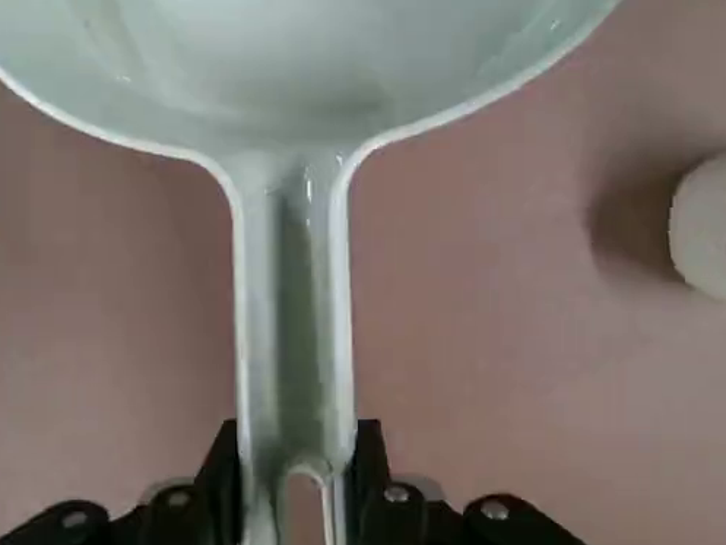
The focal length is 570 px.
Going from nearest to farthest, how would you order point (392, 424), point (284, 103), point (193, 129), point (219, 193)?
1. point (193, 129)
2. point (284, 103)
3. point (219, 193)
4. point (392, 424)

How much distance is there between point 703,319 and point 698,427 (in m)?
0.102

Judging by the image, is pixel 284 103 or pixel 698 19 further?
pixel 698 19

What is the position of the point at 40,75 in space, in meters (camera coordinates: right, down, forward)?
(-0.092, -0.056, 0.153)

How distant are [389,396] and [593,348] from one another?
19.3cm

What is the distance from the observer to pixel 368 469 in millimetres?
123

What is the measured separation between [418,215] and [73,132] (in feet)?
1.022

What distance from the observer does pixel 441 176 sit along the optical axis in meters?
0.503

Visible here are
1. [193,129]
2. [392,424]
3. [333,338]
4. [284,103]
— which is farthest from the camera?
[392,424]

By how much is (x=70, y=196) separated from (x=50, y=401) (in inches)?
7.29

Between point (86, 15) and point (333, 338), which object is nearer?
point (333, 338)

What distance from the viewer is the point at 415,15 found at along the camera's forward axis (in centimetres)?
18.4

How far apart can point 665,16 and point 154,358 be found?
54.7 centimetres

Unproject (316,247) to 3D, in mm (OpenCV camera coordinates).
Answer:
(-12, -6, 142)

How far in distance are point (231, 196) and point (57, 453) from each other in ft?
1.561

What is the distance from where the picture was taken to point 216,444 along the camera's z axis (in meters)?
0.135

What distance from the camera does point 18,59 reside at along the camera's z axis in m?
0.150

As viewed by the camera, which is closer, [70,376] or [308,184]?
[308,184]

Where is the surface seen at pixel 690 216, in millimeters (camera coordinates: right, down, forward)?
(268, -46, 472)

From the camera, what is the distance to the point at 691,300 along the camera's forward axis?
53.2cm

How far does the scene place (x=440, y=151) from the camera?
0.500 metres

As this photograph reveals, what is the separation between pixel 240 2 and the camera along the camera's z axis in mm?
184

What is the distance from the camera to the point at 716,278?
17.55 inches
